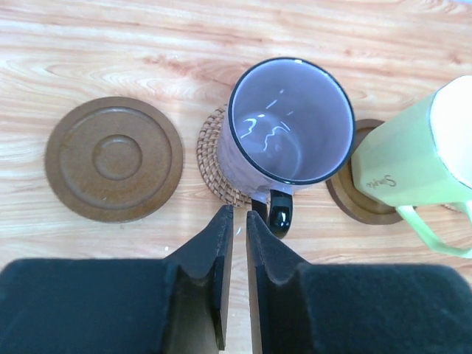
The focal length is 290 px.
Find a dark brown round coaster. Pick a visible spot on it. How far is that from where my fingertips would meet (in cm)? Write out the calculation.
Where the fingertips would meet: at (239, 215), depth ≈ 14.9 cm
Dark brown round coaster: at (113, 162), depth ≈ 24.3 cm
Ahead = object depth − fingertip depth = 24.3 − 14.9 = 9.4 cm
Right of the fingertips ≈ -10.7 cm
Down from the fingertips ≈ -3.3 cm
Straight-line distance = √(ahead² + right² + down²) = √(9.4² + (-10.7)² + (-3.3)²) = 14.6 cm
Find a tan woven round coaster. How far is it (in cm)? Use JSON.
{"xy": [217, 182], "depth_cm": 26.1}
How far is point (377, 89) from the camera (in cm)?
32.2
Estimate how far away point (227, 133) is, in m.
0.185
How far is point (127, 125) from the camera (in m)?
0.250
